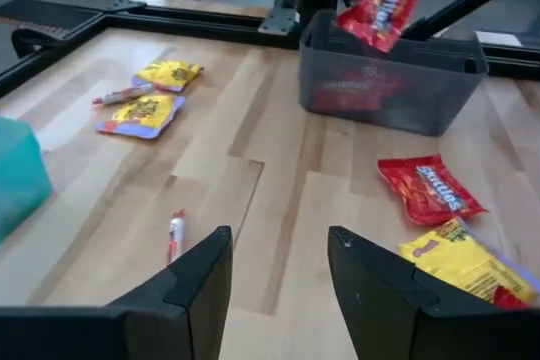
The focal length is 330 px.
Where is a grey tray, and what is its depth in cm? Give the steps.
Location: (389, 74)
Endpoints: (300, 60), (474, 90)
Apparent size = √((474 − 300)² + (90 − 60)²) = 177 px
Real size ≈ 18.2 cm
Depth = focal length × real size ÷ apparent size = 330 × 18.2 ÷ 177 = 33.9 cm
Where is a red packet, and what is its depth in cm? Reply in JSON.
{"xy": [380, 18], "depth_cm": 31.9}
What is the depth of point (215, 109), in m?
0.406
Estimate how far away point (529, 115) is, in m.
0.409
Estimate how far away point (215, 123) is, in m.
0.386
